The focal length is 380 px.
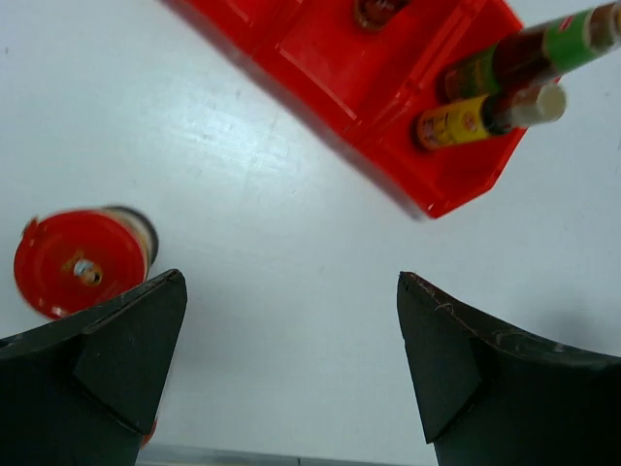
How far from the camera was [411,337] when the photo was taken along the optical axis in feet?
0.41

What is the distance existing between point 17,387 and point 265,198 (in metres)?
0.32

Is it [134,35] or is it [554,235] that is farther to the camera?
[554,235]

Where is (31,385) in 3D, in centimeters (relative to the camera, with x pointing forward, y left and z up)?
(6.7, 4.8, -2.7)

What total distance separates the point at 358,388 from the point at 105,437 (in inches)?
14.62

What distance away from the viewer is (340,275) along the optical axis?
40.4 centimetres

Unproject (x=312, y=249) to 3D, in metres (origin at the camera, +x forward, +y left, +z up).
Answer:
(0.392, -0.010, -0.014)

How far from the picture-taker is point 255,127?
363 mm

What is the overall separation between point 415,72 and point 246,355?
1.005ft

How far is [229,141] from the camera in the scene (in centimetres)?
35.7

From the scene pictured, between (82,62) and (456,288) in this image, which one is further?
(456,288)

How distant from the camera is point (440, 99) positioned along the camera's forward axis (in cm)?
41.4

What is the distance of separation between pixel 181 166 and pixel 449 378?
30.9 cm

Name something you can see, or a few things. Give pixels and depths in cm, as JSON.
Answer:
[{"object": "green-labelled bottle", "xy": [543, 44], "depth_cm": 29.4}, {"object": "white table", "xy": [243, 175], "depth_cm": 36.4}, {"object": "yellow-labelled dark bottle", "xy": [456, 124], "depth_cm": 34.2}, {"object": "squat red-lidded brown jar", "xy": [82, 260], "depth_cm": 20.9}, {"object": "red three-compartment plastic tray", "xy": [330, 68], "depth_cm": 37.7}]

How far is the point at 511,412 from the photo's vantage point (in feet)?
0.21

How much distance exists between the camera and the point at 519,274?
47.7 cm

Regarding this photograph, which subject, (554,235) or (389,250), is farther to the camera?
(554,235)

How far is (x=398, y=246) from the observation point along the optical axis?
1.382ft
